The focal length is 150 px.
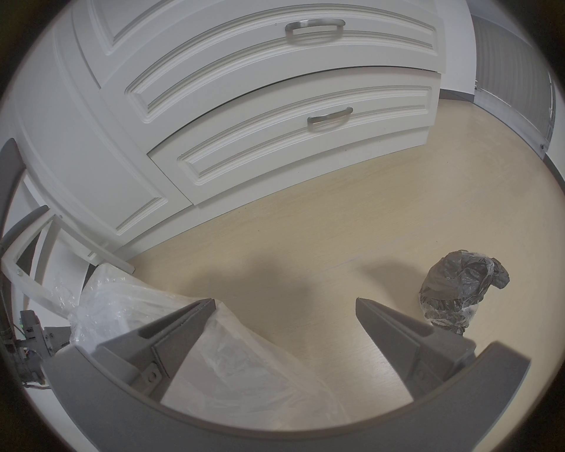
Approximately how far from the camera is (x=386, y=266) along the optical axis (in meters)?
0.244

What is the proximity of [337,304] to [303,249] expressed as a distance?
0.415 ft

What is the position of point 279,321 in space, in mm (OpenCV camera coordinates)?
(-5, 171, 249)

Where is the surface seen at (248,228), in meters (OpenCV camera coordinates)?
(-0.088, 0.004, 0.395)

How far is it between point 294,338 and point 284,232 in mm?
219

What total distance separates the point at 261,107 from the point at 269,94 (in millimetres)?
28

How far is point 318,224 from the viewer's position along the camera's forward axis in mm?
340

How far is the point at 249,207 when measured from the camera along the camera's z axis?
0.440 meters

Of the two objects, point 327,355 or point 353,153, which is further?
point 353,153

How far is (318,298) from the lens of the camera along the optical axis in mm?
254

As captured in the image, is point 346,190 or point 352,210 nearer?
point 352,210

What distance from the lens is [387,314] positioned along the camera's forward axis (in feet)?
0.210

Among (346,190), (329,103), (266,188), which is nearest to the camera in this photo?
(329,103)

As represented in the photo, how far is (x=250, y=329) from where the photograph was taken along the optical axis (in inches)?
10.00

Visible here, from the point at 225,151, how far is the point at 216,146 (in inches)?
0.89

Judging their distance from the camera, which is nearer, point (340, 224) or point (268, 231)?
point (340, 224)

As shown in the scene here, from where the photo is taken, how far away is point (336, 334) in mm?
211

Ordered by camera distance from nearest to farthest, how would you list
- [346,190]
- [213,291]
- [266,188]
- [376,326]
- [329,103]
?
[376,326] < [329,103] < [213,291] < [346,190] < [266,188]

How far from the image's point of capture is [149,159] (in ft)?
0.840

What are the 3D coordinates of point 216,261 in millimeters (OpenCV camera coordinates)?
(-168, 88, 366)

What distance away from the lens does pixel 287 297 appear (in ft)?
0.889

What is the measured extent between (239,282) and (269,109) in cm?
36.2

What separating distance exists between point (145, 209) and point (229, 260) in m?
0.301
